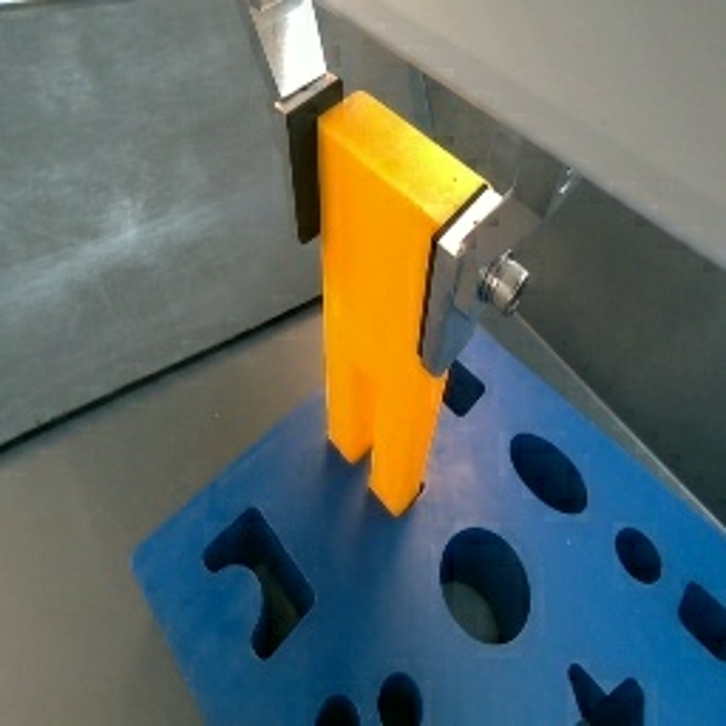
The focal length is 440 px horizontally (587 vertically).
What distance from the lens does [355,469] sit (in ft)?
0.784

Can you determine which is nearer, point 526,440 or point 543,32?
point 543,32

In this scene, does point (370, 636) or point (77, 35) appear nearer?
point (370, 636)

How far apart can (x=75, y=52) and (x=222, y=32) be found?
107 mm

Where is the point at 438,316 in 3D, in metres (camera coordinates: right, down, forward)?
(0.023, -0.010, 0.123)

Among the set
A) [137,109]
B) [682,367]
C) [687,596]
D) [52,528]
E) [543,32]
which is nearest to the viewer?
[543,32]

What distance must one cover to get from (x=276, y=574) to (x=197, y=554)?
0.168 ft

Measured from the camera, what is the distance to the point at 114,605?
24.2 centimetres

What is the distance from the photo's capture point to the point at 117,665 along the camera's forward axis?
0.746 feet

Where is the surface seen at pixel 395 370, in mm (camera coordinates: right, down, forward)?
(15, 2, 163)

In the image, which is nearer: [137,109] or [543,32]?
[543,32]

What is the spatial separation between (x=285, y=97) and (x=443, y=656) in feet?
0.578

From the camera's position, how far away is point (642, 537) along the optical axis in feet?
0.751

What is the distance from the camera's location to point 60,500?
0.272 meters

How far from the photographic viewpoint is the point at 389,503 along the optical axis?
0.222 metres

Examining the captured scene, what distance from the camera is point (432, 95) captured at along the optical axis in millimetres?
427

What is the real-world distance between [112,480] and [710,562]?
341 mm

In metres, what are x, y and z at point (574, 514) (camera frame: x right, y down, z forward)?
(0.115, 0.060, 0.231)

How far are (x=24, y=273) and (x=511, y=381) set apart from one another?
323 millimetres

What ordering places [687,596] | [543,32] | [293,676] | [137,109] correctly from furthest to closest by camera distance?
1. [137,109]
2. [687,596]
3. [293,676]
4. [543,32]

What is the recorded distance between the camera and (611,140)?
66 millimetres

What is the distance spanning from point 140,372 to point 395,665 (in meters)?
0.233

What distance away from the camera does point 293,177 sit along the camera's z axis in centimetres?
13.8
